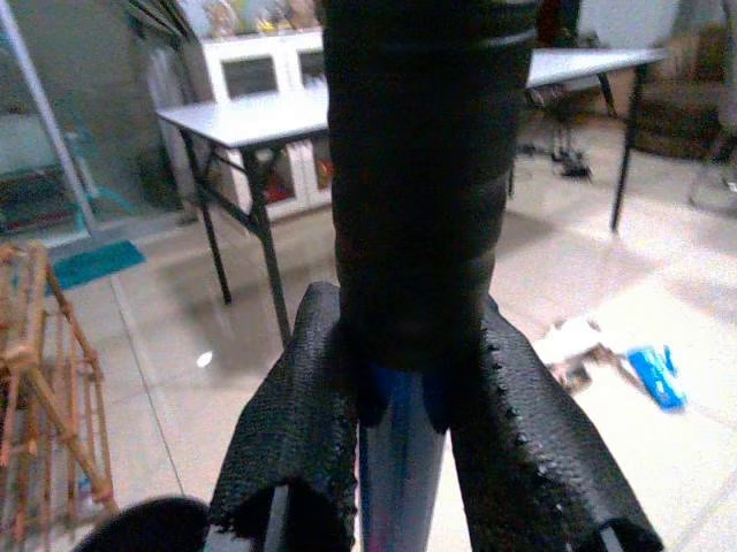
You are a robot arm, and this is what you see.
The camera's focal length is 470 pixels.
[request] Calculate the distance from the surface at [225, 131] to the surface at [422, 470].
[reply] It's about 1.093 m.
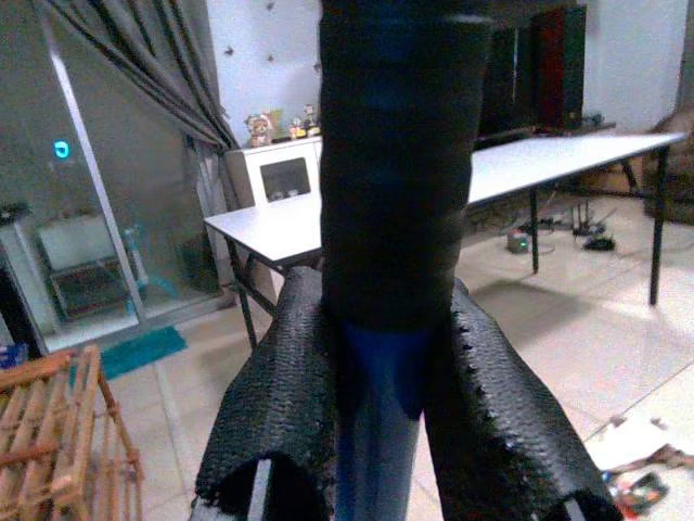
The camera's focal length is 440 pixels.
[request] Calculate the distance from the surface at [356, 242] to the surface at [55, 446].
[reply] It's about 0.965 m.
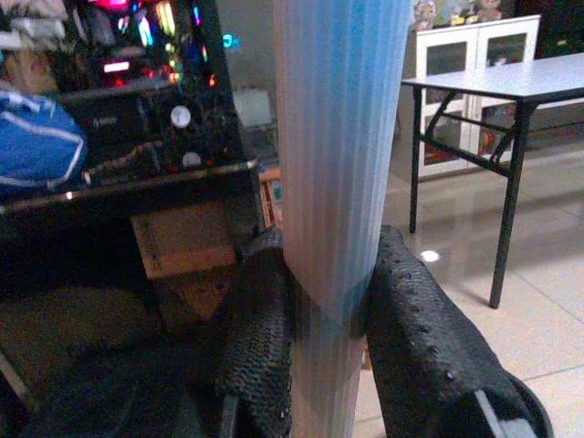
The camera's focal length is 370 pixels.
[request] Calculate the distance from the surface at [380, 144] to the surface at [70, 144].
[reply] It's about 0.870 m.
